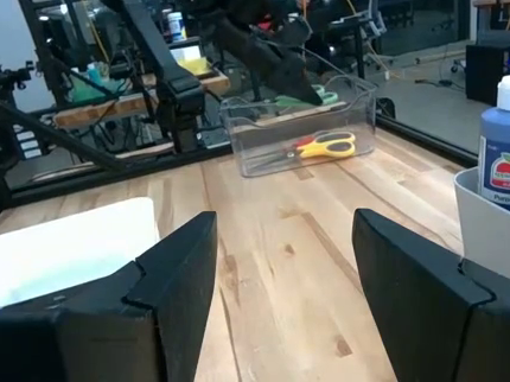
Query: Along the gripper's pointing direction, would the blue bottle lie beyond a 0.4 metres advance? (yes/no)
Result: no
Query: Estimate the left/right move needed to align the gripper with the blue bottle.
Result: 0.181 metres right
